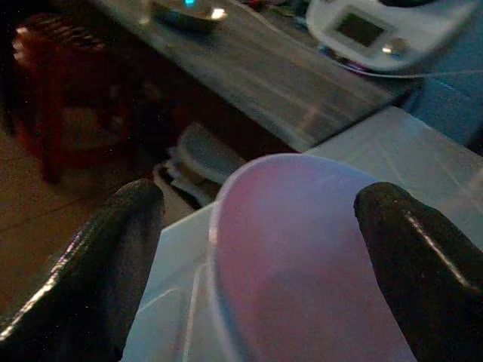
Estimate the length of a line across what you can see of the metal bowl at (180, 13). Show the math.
Physical size ≈ 12.1 cm
Edge pixels: (151, 11), (225, 18)
Size in pixels = sqrt((225 - 151)^2 + (18 - 11)^2) = 74 px
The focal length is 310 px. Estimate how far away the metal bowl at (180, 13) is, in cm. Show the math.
Depth = focal length * physical size / size in pixels = 310 * 12.1 / 74 = 50.7 cm
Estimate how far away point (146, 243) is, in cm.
8.4
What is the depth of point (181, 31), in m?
0.486
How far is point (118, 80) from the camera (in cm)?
93.5
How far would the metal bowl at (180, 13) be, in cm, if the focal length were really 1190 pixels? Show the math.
Depth = focal length * physical size / size in pixels = 1190 * 12.1 / 74 = 194.6 cm
